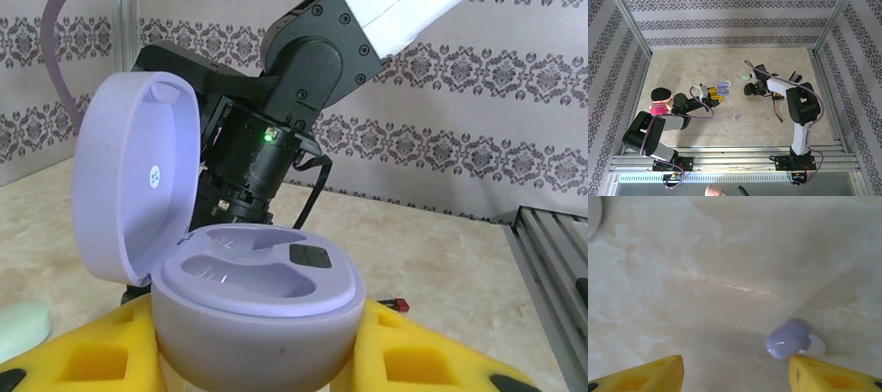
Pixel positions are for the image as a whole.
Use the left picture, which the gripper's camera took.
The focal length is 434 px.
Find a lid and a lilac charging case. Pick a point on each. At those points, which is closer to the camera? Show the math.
Lid: at (135, 180), depth ≈ 9.2 cm
Lilac charging case: at (254, 315), depth ≈ 6.5 cm
Comparison: 6.5 < 9.2
Closer to the camera: lilac charging case
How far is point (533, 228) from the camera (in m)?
0.617
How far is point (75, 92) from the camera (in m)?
0.750
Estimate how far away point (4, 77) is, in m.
0.614
